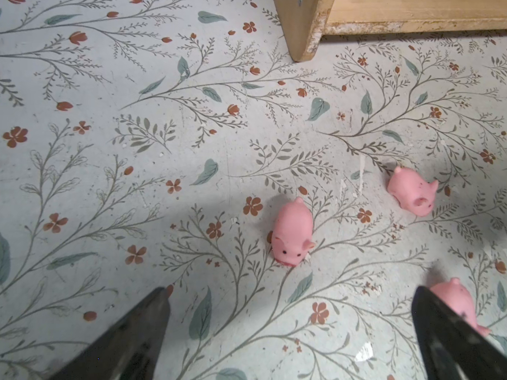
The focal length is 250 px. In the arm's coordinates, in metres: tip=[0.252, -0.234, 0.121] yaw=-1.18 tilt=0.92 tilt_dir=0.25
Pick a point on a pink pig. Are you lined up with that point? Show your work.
Pink pig: at (292, 232)
Going straight down, the gripper lands at: (261, 294)
Error right in the picture ≈ 0.020 m
Error up in the picture ≈ 0.040 m
Picture right, in the arm's axes = (cos(yaw), sin(yaw)) = (cos(-1.18), sin(-1.18)) = (0.381, -0.925)
Picture up, in the arm's axes = (-sin(yaw), cos(yaw)) = (0.925, 0.381)
Move = error right × picture right + error up × picture up = 0.020 × (0.381, -0.925) + 0.040 × (0.925, 0.381) = (0.045, -0.003) m
Goal = tip + move = (0.252, -0.234) + (0.045, -0.003) = (0.297, -0.237) m
Length of the move = √(0.045² + (-0.003)²) = 0.045 m
Lined up (within 0.02 m)? 0.045 ≥ 0.02, so no
